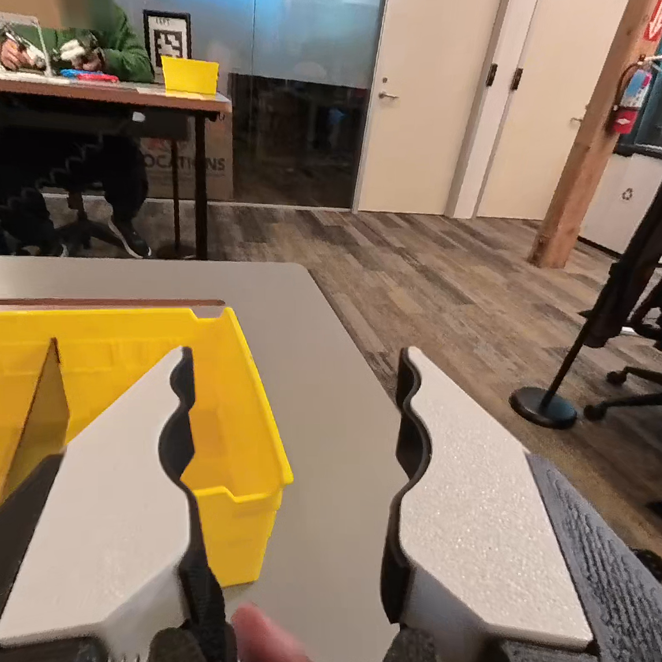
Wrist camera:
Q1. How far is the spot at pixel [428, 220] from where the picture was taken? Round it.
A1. Measured from the camera, the spot at pixel [428, 220] is 4.5 m away.

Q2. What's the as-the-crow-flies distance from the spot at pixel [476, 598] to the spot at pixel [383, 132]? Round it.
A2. In the real scene, the spot at pixel [476, 598] and the spot at pixel [383, 132] are separated by 4.4 m, point to point.

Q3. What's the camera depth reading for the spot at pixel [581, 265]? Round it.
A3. The distance between the lens and the spot at pixel [581, 265] is 3.7 m.

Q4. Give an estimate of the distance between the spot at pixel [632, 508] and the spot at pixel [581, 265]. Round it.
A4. The distance of the spot at pixel [632, 508] from the spot at pixel [581, 265] is about 2.7 m.

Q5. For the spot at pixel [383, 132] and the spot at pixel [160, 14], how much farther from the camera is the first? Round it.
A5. The spot at pixel [383, 132] is more remote from the camera than the spot at pixel [160, 14] by 1.8 m.

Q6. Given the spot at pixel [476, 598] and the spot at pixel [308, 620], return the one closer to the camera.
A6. Of the spot at pixel [476, 598] and the spot at pixel [308, 620], the shallower in depth is the spot at pixel [476, 598].

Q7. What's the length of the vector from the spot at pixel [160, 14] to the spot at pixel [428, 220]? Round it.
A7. The actual distance between the spot at pixel [160, 14] and the spot at pixel [428, 220] is close to 2.7 m.

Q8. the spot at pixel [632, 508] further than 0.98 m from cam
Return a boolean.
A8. True

